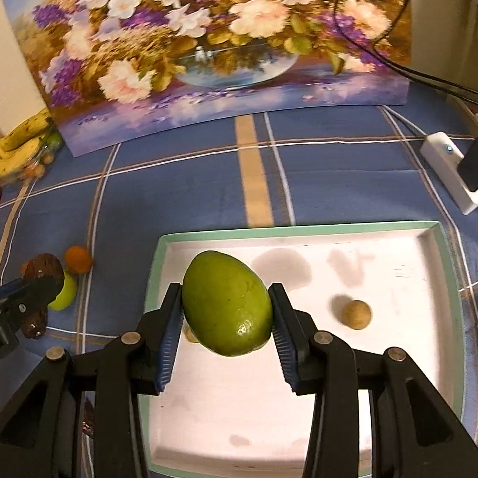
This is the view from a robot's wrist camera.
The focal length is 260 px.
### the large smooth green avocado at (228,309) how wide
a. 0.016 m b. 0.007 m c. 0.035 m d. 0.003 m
c

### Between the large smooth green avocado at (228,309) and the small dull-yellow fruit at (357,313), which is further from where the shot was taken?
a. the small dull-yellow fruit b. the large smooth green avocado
a

